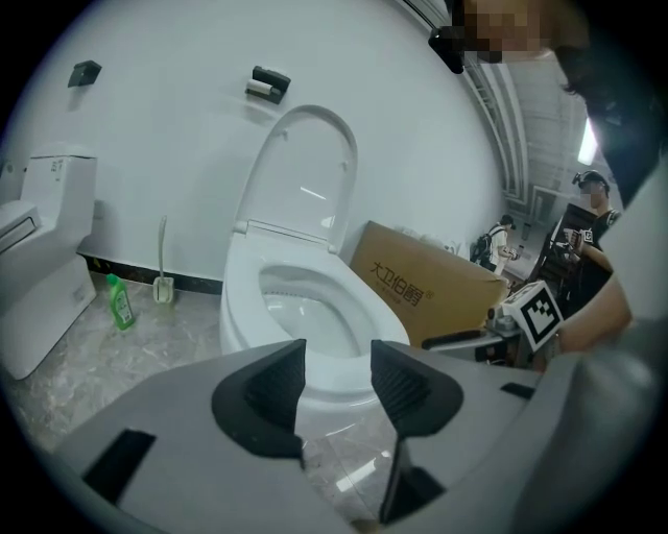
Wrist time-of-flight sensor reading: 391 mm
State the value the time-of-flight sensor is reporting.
391 mm
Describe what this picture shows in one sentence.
A wide-angle view past two dark gripper jaws shows a white toilet with its lid raised against a white wall, with another toilet, a green bottle and a brush to the left, and a cardboard box and people to the right.
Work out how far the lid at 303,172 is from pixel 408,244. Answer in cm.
Looks like 54.9 centimeters.
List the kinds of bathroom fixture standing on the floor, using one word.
Toilet
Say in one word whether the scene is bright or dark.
Bright
